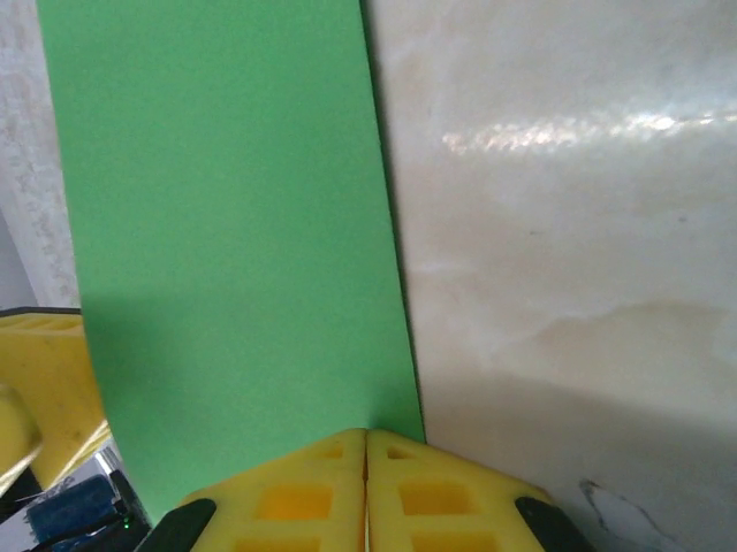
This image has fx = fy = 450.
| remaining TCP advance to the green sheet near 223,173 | 2 centimetres |
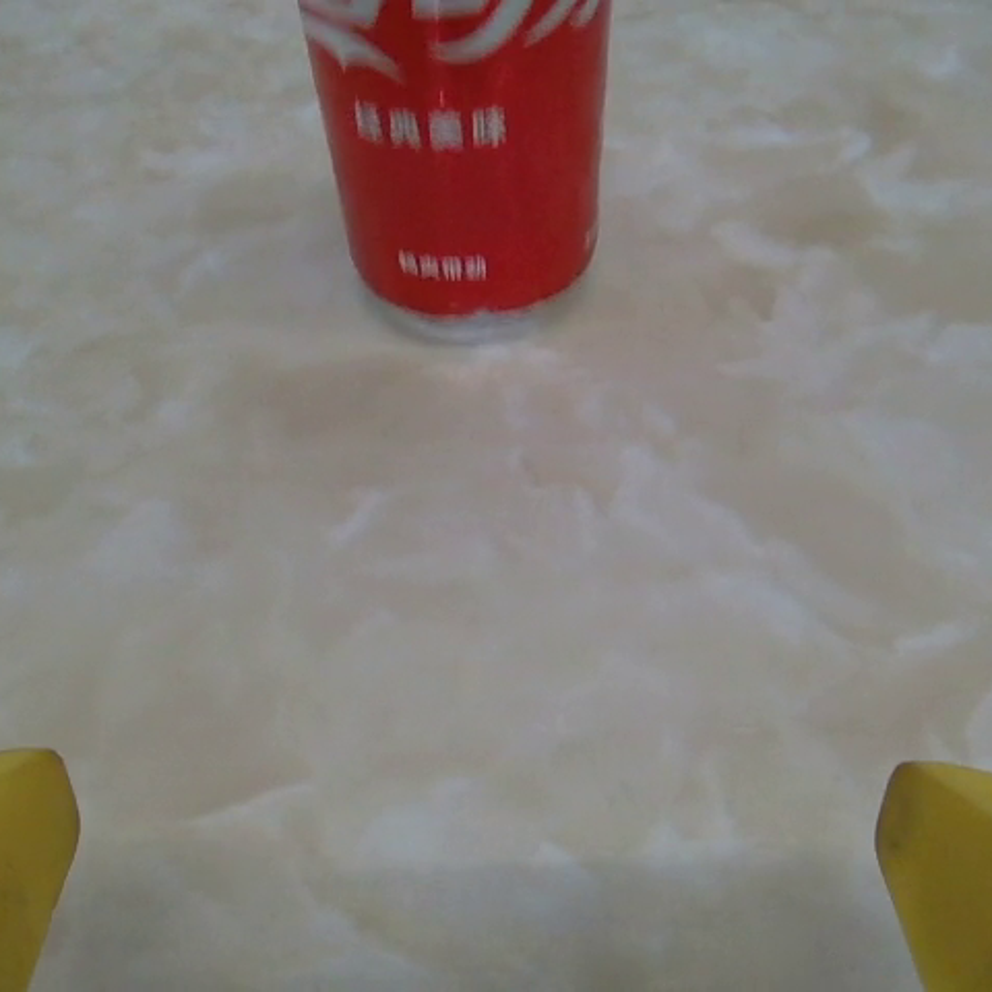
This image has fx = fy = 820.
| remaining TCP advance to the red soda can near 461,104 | 11 centimetres |
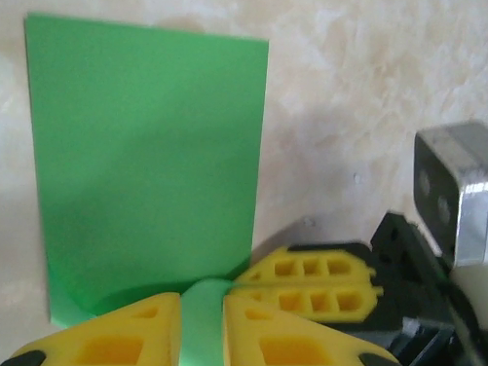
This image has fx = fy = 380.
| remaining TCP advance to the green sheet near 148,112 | 7 centimetres |
